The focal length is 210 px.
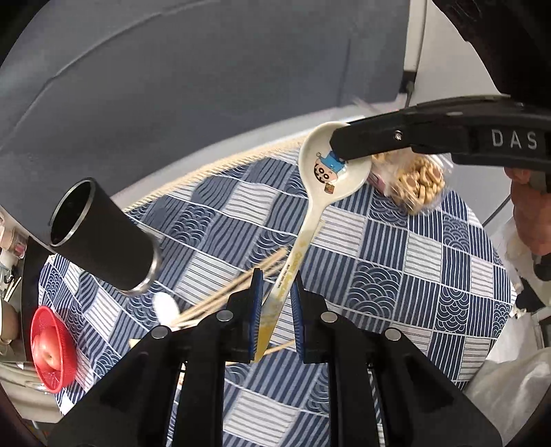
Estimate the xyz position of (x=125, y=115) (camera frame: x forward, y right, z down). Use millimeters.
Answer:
(276, -272, -199)

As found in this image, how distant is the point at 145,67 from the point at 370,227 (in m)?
0.460

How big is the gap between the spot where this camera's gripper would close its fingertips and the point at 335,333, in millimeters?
63

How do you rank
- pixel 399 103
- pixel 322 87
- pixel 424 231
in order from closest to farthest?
pixel 424 231 < pixel 322 87 < pixel 399 103

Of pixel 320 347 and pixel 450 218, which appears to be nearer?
pixel 320 347

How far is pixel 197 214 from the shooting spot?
35.2 cm

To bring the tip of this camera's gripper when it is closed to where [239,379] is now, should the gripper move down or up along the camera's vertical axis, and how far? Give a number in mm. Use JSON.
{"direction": "down", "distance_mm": 164}

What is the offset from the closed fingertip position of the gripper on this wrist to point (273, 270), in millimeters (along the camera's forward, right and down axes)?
(160, -2, 30)

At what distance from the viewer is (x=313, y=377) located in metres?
0.212

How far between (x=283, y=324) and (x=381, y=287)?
0.145 metres

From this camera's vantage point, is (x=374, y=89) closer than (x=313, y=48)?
No

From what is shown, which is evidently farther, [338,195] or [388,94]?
[388,94]

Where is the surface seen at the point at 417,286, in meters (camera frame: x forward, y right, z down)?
(0.257, 0.215, 0.094)

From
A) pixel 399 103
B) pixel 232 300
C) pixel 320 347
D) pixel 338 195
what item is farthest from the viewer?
pixel 399 103

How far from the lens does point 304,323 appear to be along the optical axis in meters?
0.082

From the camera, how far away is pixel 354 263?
0.945 ft

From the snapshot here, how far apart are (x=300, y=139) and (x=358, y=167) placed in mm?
359

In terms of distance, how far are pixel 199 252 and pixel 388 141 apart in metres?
0.297

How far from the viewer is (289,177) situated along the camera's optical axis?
14.88 inches

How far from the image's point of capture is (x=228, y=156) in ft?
1.398

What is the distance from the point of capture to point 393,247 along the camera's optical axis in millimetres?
294

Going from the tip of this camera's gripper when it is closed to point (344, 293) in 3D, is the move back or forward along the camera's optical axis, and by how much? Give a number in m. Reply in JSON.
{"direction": "forward", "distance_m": 0.136}

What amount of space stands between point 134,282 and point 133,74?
344 mm

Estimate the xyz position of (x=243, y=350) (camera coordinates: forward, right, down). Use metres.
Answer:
(0.069, -0.012, 0.048)

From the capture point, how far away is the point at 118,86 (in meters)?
0.227

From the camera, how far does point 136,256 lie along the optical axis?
0.840 ft

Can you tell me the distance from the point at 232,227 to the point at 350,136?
0.858ft
